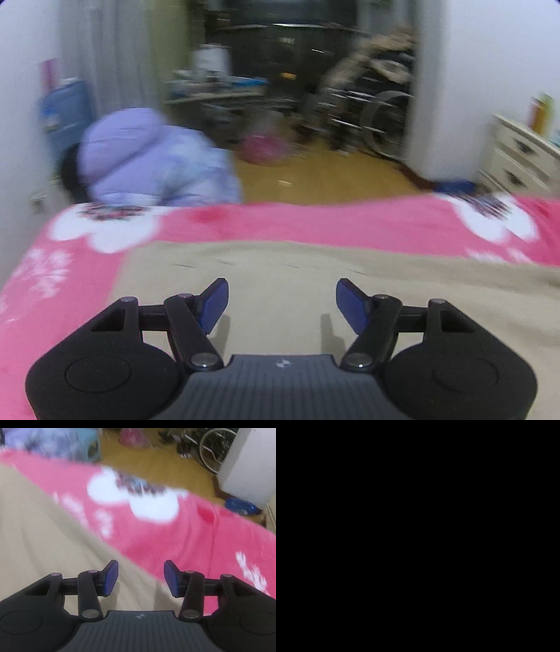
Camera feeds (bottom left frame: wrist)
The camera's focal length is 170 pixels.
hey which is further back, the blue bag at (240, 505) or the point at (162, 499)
blue bag at (240, 505)
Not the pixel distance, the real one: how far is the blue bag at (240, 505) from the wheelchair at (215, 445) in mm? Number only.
673
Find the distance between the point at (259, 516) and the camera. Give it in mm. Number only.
1137
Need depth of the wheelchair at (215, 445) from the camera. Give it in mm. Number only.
1321
